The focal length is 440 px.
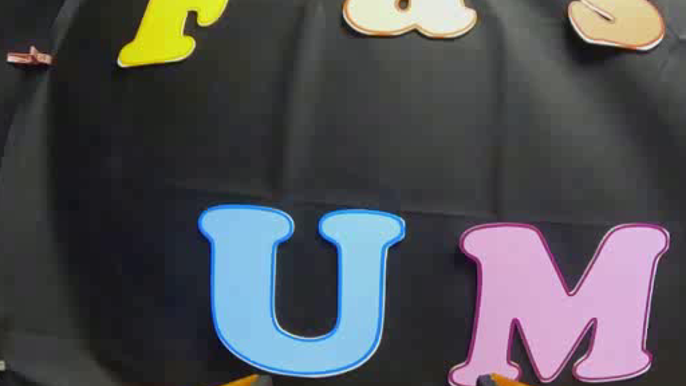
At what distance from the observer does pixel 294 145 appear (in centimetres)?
71.2

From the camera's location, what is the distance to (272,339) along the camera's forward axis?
2.268ft

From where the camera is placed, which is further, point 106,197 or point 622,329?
point 106,197

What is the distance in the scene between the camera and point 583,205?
2.022 ft

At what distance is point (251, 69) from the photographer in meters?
0.756

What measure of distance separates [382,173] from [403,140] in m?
0.071

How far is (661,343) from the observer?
570 mm

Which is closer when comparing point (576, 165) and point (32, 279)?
point (576, 165)

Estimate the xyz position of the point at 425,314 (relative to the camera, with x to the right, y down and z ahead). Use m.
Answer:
(0.129, 0.220, 0.650)

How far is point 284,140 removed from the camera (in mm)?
719

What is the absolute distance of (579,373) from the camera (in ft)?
1.939

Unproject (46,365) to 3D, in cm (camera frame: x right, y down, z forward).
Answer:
(-67.5, 43.6, 71.8)

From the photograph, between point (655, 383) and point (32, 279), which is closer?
point (655, 383)

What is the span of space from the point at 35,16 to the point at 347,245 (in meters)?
1.043

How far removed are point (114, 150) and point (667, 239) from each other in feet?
3.531

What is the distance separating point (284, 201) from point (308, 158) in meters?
0.090

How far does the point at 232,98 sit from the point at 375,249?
40.4cm

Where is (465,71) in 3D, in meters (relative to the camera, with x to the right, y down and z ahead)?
(0.203, -0.231, 0.671)

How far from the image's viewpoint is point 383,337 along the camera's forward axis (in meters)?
0.660

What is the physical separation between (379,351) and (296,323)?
148 millimetres

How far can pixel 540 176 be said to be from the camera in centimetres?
63.1
